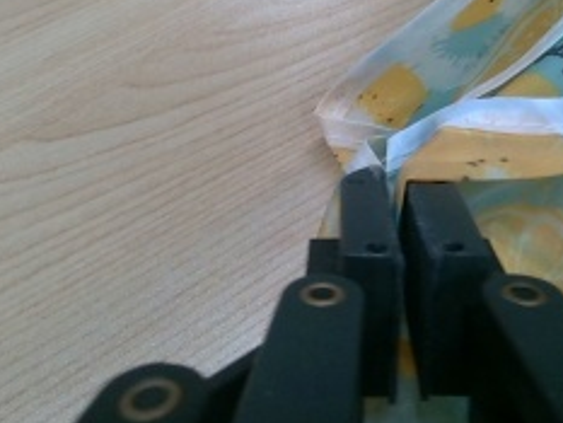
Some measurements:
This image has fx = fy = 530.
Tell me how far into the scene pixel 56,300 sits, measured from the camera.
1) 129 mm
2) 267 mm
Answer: 1
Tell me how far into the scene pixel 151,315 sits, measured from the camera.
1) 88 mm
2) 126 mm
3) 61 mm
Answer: 2
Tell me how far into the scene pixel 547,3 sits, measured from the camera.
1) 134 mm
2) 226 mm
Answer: 1
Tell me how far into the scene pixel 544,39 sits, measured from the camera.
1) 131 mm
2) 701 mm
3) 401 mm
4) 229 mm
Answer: 1
